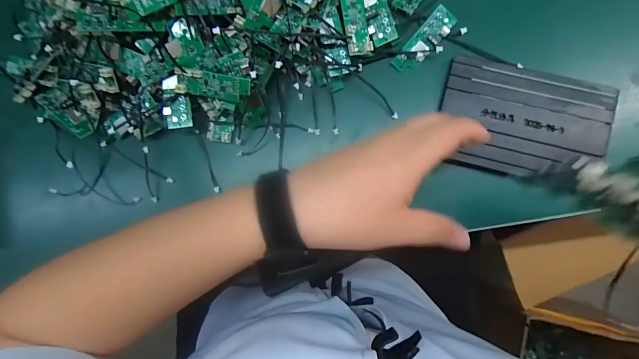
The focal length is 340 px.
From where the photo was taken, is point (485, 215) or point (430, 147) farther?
point (485, 215)

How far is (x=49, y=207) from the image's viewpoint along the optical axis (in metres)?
0.358

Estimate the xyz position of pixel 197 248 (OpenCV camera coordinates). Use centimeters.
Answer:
(-9.6, 5.4, 26.9)

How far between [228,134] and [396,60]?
0.182 meters

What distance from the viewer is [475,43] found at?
1.353 ft

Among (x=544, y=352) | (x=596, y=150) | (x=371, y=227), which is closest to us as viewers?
(x=371, y=227)

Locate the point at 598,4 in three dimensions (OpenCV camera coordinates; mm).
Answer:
(279, -175, 343)

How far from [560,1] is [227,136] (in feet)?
1.239

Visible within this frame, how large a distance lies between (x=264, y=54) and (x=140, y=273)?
0.710ft

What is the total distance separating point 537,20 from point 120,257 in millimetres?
468

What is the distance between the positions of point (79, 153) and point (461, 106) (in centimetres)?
38.1

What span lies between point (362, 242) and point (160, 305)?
0.158 metres

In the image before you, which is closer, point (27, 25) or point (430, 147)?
point (430, 147)

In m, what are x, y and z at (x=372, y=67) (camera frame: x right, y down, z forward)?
(0.053, -0.111, 0.339)

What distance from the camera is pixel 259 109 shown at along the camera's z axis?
1.101 feet

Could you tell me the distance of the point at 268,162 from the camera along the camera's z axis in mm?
345

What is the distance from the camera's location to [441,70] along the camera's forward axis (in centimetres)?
33.1

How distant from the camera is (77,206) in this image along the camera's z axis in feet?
1.169

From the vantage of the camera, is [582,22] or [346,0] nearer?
[346,0]

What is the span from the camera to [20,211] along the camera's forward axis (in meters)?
0.365

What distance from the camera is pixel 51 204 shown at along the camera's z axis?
0.358 m

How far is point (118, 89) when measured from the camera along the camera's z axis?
0.327 metres

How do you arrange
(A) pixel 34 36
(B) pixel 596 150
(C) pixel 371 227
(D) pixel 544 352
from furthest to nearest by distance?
(D) pixel 544 352, (A) pixel 34 36, (B) pixel 596 150, (C) pixel 371 227
